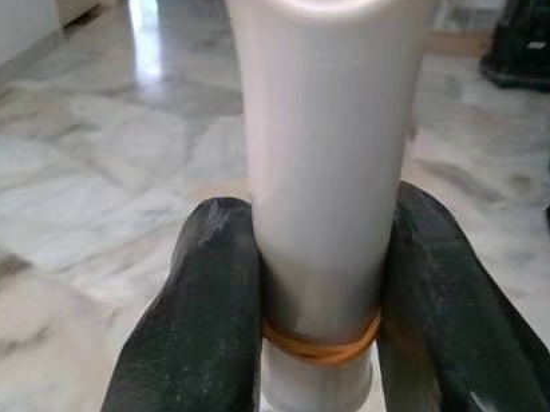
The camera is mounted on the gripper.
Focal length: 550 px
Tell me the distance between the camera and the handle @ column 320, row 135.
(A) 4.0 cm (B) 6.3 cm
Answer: B
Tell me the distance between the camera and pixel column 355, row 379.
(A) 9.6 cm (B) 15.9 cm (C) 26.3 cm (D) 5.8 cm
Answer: A
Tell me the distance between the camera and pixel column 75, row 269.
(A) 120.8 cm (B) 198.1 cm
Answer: A
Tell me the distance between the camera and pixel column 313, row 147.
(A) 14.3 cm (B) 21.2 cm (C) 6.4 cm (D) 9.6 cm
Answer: C
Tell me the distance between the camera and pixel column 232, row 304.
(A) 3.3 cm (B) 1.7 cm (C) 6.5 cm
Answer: C
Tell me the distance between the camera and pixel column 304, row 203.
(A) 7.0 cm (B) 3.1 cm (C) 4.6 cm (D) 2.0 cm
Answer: A
